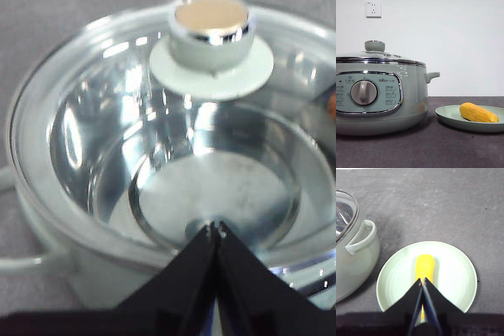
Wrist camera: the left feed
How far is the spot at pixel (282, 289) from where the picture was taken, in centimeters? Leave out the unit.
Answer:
8.5
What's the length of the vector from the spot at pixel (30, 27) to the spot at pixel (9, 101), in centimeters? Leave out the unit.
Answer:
15.8
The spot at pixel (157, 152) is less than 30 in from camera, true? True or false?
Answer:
true
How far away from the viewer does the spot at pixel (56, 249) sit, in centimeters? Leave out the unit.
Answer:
20.4
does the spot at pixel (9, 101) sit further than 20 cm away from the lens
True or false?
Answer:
true
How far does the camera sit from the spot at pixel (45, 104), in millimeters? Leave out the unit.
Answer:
266
